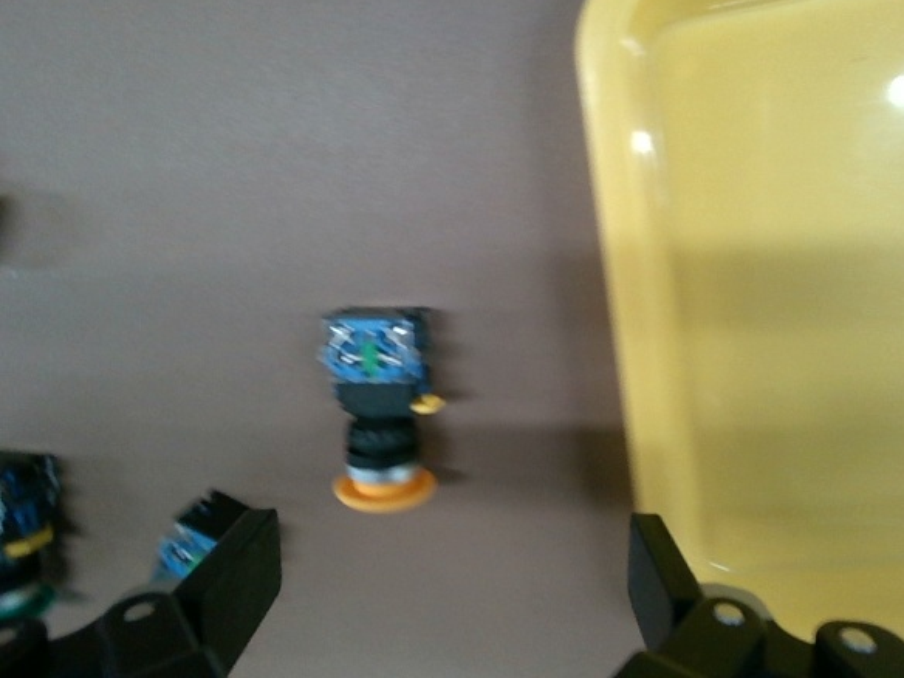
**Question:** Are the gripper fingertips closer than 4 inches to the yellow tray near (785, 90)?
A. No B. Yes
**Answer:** A.

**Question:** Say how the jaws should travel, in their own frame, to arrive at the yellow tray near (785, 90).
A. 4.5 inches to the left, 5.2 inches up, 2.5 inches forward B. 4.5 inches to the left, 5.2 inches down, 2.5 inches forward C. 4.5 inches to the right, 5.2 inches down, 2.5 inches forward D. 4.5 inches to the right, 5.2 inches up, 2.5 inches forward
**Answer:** D.

